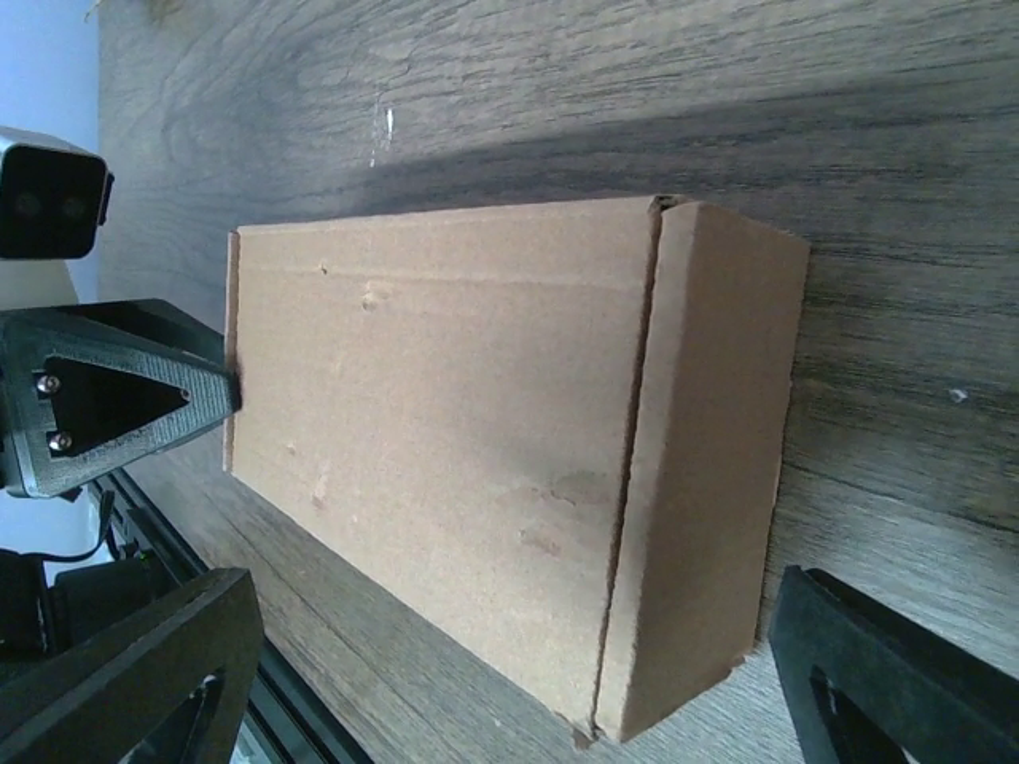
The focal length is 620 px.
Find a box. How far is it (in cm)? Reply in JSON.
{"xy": [518, 406], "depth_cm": 11.8}
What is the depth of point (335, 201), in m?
0.27
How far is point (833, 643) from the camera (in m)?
0.08
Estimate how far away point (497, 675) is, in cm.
20.3
